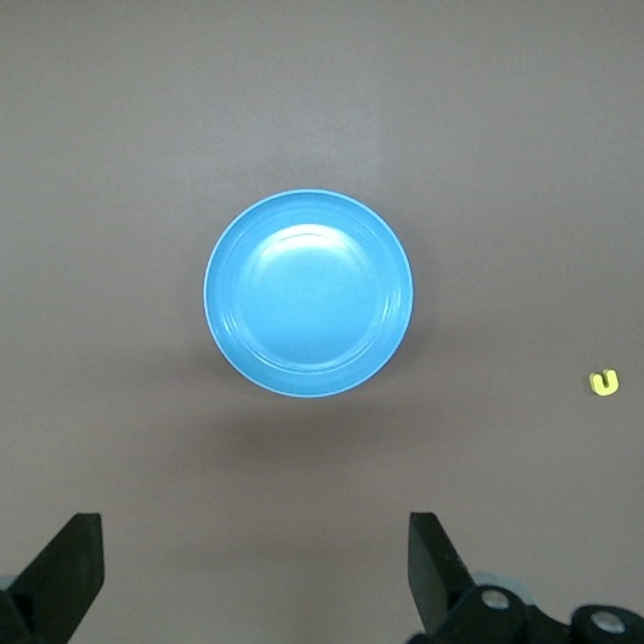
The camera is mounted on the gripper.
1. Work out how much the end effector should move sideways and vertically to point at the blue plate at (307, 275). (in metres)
right by 0.027 m, then up by 0.082 m
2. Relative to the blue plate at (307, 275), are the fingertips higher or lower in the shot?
lower
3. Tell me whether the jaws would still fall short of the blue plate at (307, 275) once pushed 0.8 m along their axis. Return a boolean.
false
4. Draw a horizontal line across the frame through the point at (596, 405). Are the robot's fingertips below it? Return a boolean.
true
